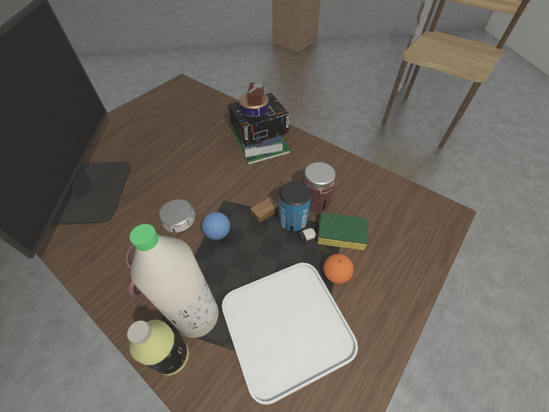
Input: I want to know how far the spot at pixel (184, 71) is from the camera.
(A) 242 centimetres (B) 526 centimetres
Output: A
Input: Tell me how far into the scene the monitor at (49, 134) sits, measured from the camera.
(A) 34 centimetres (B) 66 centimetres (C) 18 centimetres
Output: B
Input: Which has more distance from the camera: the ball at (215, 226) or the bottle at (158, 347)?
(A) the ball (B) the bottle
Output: A
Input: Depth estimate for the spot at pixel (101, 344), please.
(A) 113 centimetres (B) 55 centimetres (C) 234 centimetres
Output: A
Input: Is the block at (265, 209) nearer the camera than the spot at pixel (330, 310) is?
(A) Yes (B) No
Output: B
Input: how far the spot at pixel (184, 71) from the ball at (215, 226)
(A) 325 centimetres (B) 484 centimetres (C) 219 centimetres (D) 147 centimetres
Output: C
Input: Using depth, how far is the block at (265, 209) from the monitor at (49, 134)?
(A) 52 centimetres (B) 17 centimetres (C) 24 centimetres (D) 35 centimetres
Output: A
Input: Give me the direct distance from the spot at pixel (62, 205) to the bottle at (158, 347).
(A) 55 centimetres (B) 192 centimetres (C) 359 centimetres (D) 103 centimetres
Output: A
